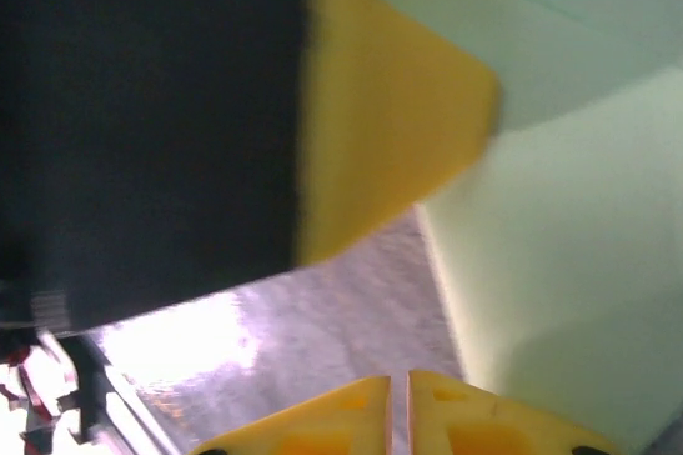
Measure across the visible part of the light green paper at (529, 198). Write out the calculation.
True span ≈ 6.5 cm
Opposite edges: (460, 351), (604, 33)
Span in pixels = √((604 - 460)² + (351 - 33)²) = 349 px
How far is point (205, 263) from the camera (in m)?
0.060
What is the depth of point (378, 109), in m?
0.060
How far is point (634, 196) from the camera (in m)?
0.074
